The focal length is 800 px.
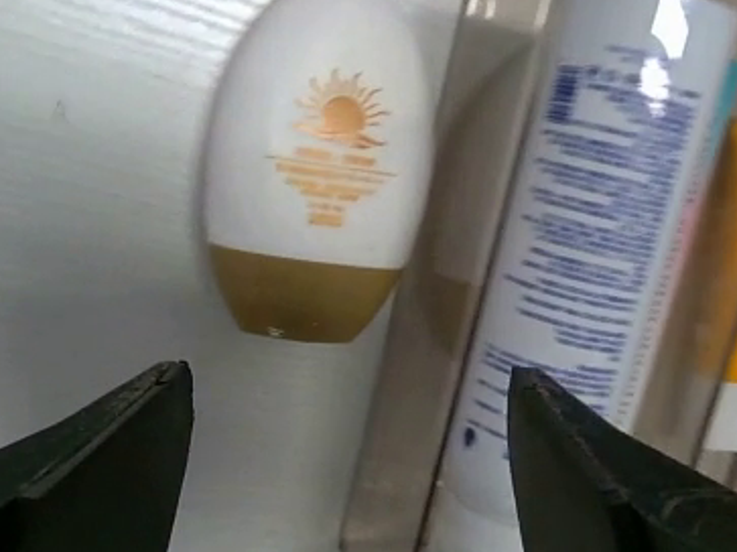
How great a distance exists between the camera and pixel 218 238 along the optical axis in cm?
21.3

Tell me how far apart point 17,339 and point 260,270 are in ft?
0.240

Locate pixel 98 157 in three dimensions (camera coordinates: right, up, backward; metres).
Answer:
(-0.073, 0.032, -0.218)

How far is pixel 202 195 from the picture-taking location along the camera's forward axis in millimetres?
228

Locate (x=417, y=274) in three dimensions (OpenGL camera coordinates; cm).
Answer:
(1.5, 0.0, -25.2)

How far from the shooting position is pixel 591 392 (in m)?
0.187

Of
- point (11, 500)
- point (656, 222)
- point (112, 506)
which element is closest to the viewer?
point (11, 500)

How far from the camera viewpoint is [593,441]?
0.336 feet

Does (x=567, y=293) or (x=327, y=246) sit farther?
(x=327, y=246)

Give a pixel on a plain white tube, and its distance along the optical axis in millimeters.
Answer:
(593, 187), 177 millimeters

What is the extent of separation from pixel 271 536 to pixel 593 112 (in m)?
0.170

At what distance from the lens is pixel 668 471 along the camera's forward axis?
0.092 metres

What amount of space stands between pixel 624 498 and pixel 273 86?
153 mm

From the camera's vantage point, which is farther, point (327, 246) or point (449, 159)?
point (449, 159)

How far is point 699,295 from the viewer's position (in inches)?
9.18

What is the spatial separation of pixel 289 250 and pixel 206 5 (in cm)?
7.0

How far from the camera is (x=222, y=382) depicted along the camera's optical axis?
24.3cm

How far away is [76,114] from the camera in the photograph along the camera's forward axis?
0.700 ft
